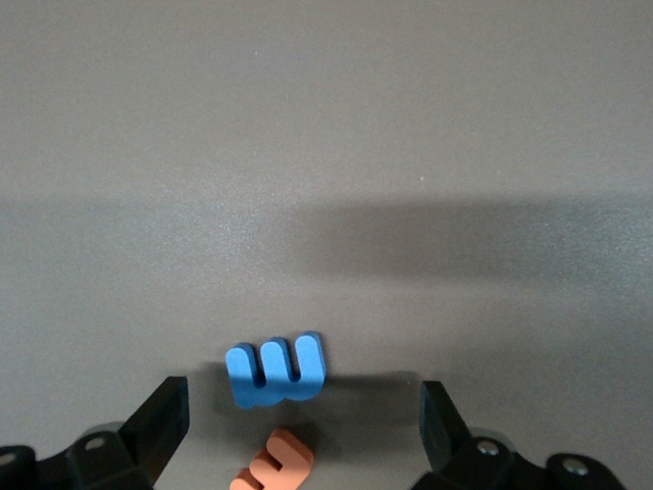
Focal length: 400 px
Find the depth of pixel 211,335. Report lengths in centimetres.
15.9cm
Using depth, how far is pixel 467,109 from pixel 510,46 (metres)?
0.028m
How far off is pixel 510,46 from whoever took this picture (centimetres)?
14.8cm
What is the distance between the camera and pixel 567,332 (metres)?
0.146m
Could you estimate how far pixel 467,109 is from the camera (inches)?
5.9in
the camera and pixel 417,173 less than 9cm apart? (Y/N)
N
